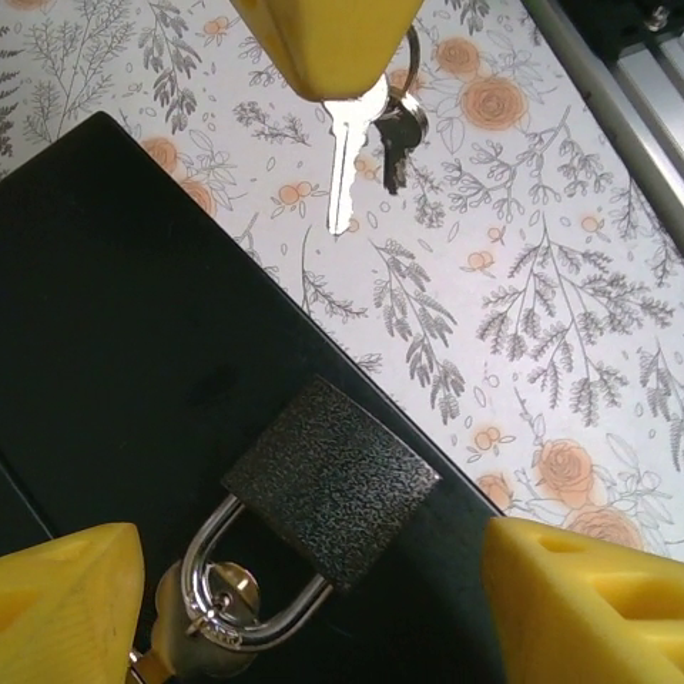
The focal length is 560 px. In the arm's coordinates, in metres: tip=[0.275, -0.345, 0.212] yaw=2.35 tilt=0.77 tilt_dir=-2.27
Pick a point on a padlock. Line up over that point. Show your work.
Padlock: pixel (332, 478)
Going straight down, the gripper lands at: (315, 544)
Offset right in the picture ≈ 0.003 m
Offset up in the picture ≈ 0.012 m
Picture right, in the arm's axes = (cos(yaw), sin(yaw)) = (cos(2.35), sin(2.35)) = (-0.703, 0.711)
Picture up, in the arm's axes = (-sin(yaw), cos(yaw)) = (-0.711, -0.703)
Move = offset right * picture right + offset up * picture up = 0.003 * (-0.703, 0.711) + 0.012 * (-0.711, -0.703) = (-0.011, -0.006) m
Target = tip + move = (0.275, -0.345) + (-0.011, -0.006) = (0.264, -0.351) m
Length of the move = sqrt((-0.011)^2 + (-0.006)^2) = 0.013 m
Lined up before moving (within 0.02 m)? 0.013 < 0.02, so yes
